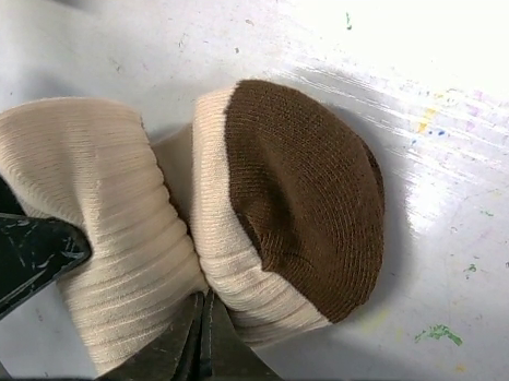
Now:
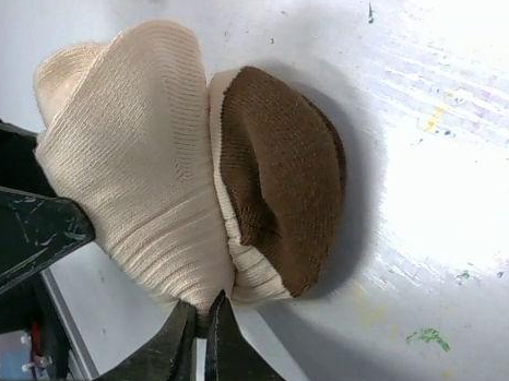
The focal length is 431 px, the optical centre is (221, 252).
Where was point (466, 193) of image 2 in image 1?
[466, 190]
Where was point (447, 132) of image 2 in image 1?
[441, 132]
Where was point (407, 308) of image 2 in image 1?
[413, 308]
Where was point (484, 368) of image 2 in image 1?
[499, 356]
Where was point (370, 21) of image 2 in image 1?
[348, 27]
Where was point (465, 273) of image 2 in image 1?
[472, 267]
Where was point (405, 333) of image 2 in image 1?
[413, 333]
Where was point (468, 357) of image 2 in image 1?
[481, 348]
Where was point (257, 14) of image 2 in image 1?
[216, 24]
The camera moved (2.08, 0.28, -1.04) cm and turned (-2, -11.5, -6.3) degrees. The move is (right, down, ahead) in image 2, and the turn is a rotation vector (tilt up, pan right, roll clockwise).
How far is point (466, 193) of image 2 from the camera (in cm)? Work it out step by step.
Match in image 1: (466, 190)
Lens distortion: small
With the camera's turn undone = (466, 190) rotated by (2, 11.5, 6.3) degrees = (606, 201)
Parallax in x = 606 - 466 = 140 px
Pixels from centre = 606 - 221 = 385 px
Depth = (focal length * move right - pixels from centre * move ahead) / parallax = (431 * 2.08 - 385 * (-1.04)) / 140 = (896.48 - (-400.4)) / 140 = 1296.88 / 140 = 9.3 cm
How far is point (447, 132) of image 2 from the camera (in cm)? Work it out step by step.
Match in image 1: (441, 132)
Lens distortion: small
With the camera's turn undone = (441, 132) rotated by (2, 11.5, 6.3) degrees = (583, 131)
Parallax in x = 583 - 447 = 136 px
Pixels from centre = 583 - 221 = 362 px
Depth = (focal length * move right - pixels from centre * move ahead) / parallax = (431 * 2.08 - 362 * (-1.04)) / 136 = (896.48 - (-376.48)) / 136 = 1272.96 / 136 = 9.4 cm
